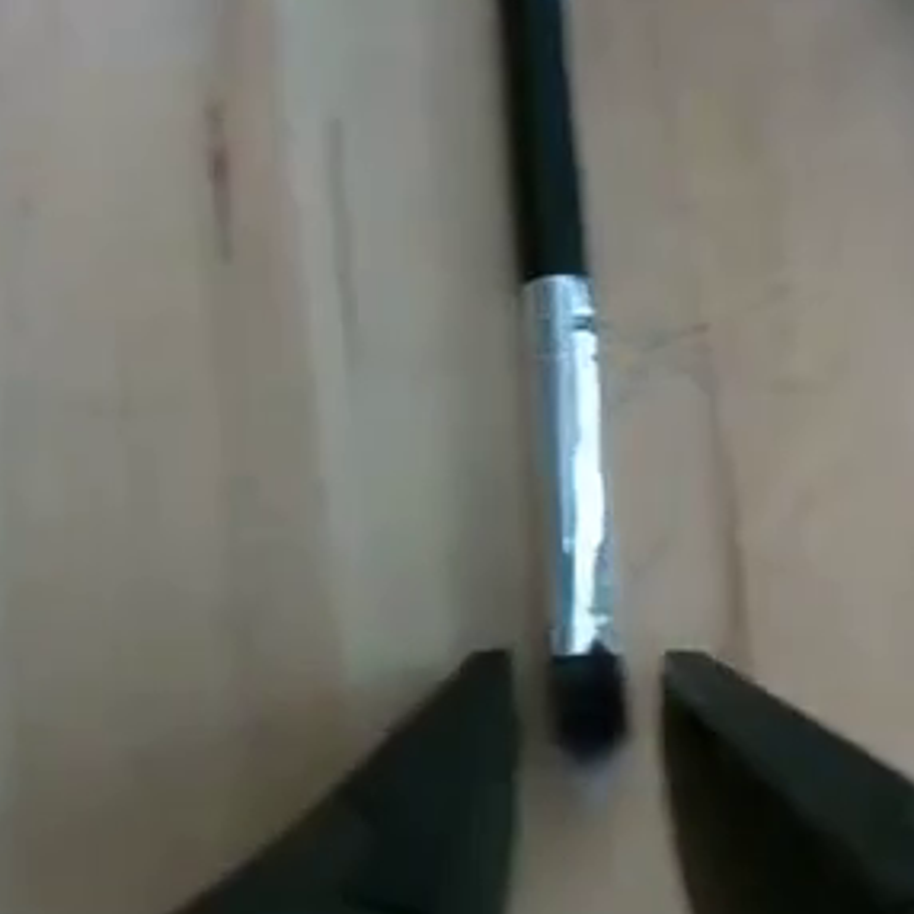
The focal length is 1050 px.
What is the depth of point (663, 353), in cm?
10.7
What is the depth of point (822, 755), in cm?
8.2
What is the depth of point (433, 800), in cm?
7.3
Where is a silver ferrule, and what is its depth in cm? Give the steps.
Pixel: (557, 295)
Edge pixels: (559, 275), (586, 648)
Size in pixels = √((586 − 559)² + (648 − 275)²) = 374 px
Physical size ≈ 3.7 cm
Distance = focal length × physical size / size in pixels = 1050 × 3.7 / 374 = 10.4 cm
